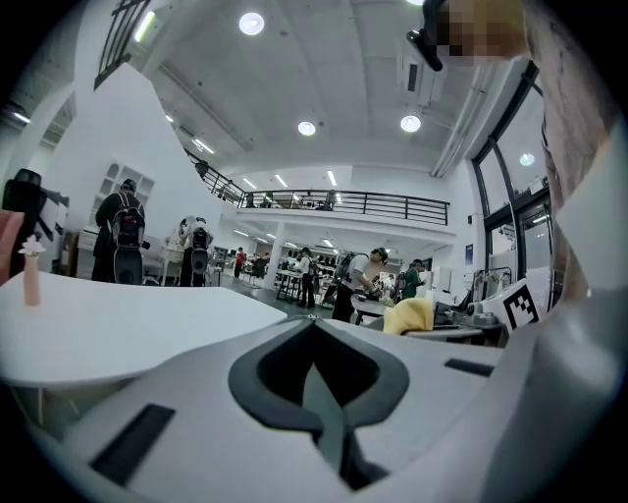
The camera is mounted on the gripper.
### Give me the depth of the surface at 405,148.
402.3 cm.

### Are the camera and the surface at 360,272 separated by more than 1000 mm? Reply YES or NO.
YES.

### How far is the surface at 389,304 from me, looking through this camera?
168.1 cm.

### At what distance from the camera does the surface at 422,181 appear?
402.1 cm.

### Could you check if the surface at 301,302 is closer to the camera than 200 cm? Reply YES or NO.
NO.

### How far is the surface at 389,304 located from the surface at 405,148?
526.3 cm.

